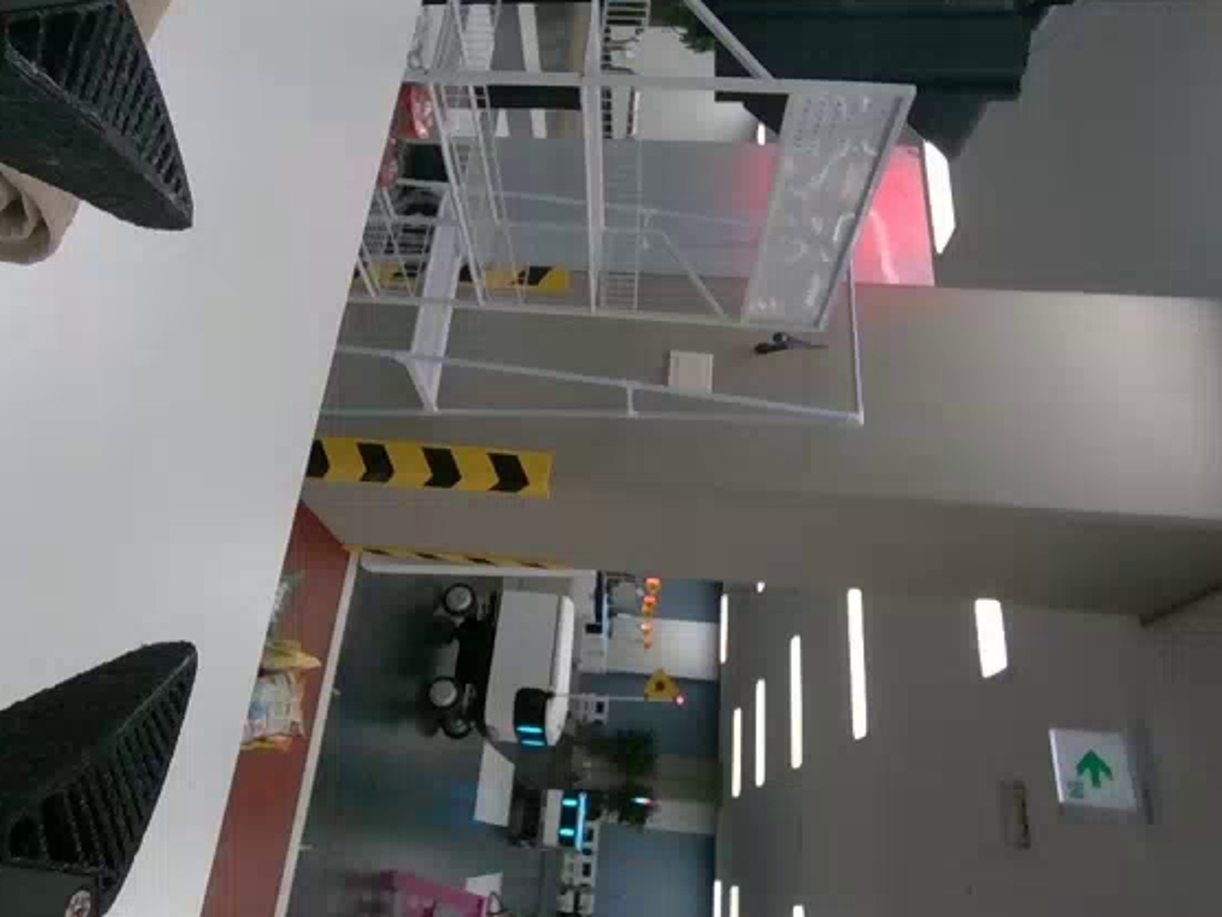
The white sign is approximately 0.8 feet in width.
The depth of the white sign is 8.9 feet.
